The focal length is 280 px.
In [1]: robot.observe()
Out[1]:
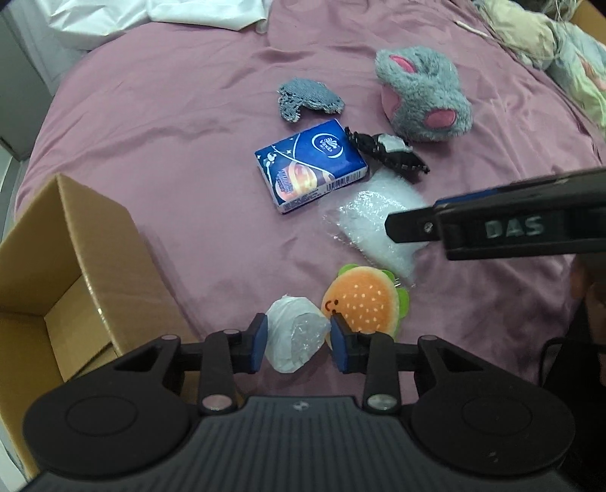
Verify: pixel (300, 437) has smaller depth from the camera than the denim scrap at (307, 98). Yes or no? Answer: Yes.
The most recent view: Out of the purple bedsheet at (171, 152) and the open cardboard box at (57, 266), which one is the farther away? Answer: That's the purple bedsheet.
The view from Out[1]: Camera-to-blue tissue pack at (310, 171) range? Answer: Around 7.6 inches.
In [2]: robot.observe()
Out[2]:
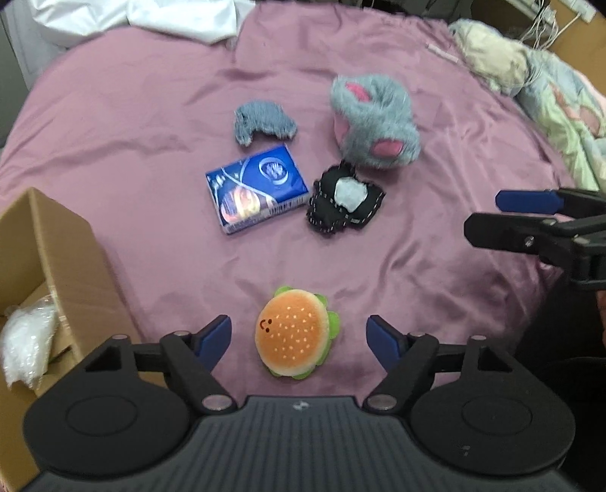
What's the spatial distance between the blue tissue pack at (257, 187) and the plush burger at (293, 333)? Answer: Estimated: 4.3 inches.
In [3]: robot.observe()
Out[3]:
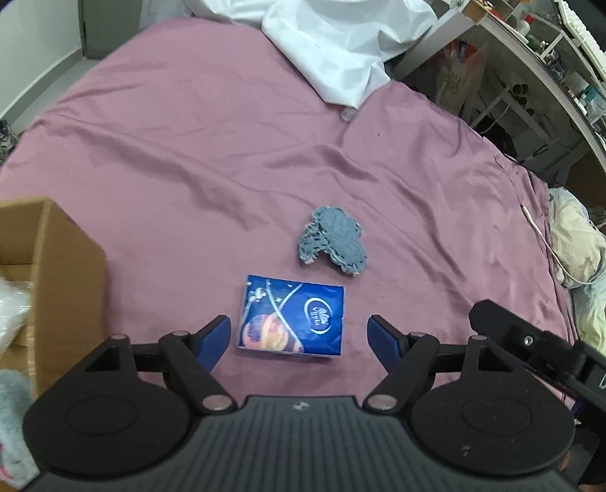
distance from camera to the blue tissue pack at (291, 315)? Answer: Looks like 7.3 inches.
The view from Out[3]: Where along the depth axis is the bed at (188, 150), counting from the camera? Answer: Looks like 9.4 inches.
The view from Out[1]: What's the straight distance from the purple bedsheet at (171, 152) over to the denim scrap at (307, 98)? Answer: roughly 5.1 inches
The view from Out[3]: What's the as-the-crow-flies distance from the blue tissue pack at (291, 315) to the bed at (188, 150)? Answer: Approximately 7.0 inches.
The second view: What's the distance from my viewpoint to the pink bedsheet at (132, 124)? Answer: 9.4 inches.
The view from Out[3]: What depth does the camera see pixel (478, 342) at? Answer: The depth is 3.3 inches.
